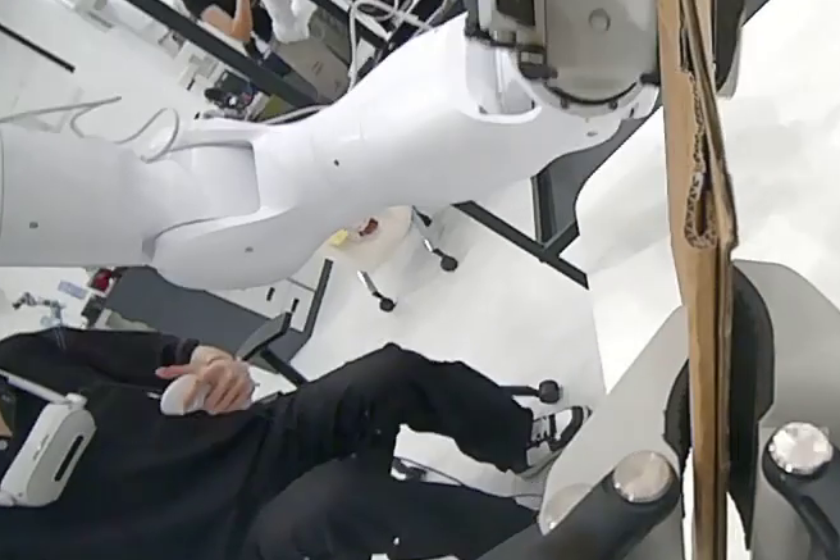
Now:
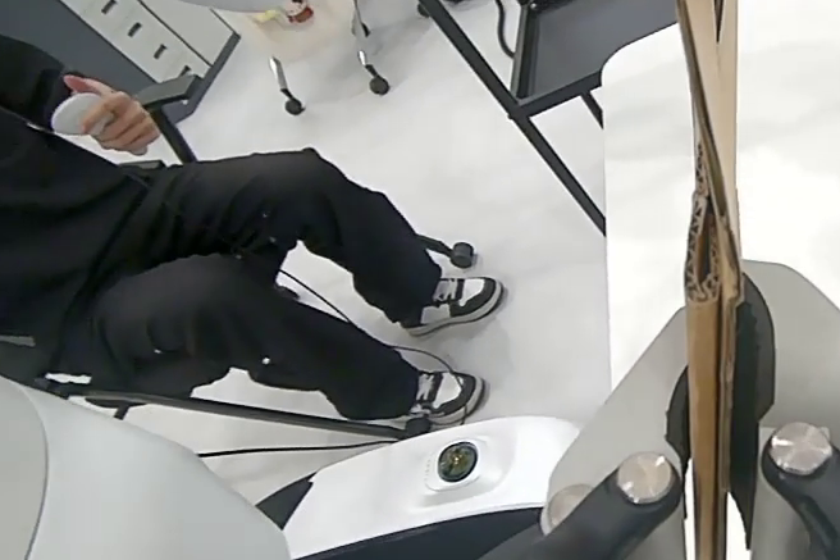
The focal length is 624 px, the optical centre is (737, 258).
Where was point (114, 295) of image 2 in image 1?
[261, 519]
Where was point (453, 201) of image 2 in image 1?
[530, 347]
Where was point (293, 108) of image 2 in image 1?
[386, 306]
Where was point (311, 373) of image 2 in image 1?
[439, 540]
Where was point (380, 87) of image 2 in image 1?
[450, 265]
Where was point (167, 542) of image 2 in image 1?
out of view
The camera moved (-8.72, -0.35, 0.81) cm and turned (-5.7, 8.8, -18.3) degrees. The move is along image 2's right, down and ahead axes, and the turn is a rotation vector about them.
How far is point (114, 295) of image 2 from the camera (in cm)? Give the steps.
In image 1: (261, 519)
Lens distortion: too large to triangulate
Depth ≈ 82.6 cm
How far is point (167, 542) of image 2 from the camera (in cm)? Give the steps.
In image 1: out of view, so can't triangulate
Depth ≈ 32.0 cm
